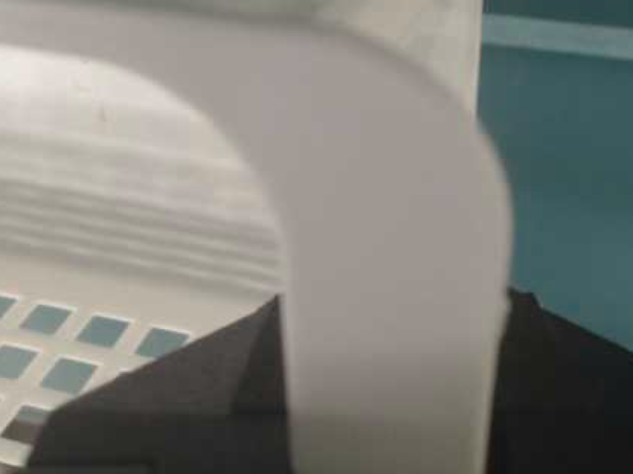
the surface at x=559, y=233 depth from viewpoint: 43.9 cm
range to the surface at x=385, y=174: 7.7 cm
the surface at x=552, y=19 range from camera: 38.4 cm
